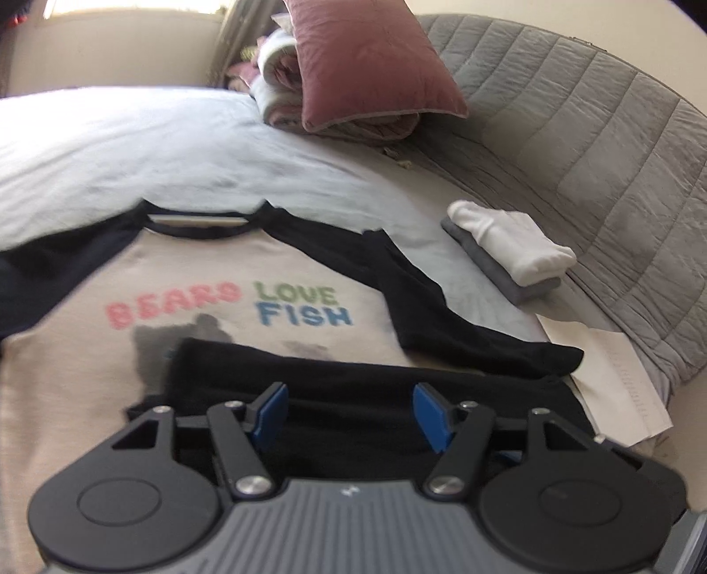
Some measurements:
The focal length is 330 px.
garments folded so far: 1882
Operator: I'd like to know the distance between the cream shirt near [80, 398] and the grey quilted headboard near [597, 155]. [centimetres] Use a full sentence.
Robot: The actual distance between the cream shirt near [80, 398] and the grey quilted headboard near [597, 155] is close to 94.4 cm.
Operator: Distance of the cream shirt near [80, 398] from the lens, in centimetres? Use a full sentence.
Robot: The z-distance from the camera to the cream shirt near [80, 398] is 14.1 cm.
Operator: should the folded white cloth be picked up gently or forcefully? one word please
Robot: gently
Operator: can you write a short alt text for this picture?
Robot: a robot gripper reaches toward a long-sleeved shirt laid out on a bed.
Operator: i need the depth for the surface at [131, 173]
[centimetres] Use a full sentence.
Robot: The distance from the camera to the surface at [131, 173] is 35.5 cm.
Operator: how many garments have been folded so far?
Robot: 1882 garments have been folded so far.
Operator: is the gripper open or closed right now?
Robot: it's open
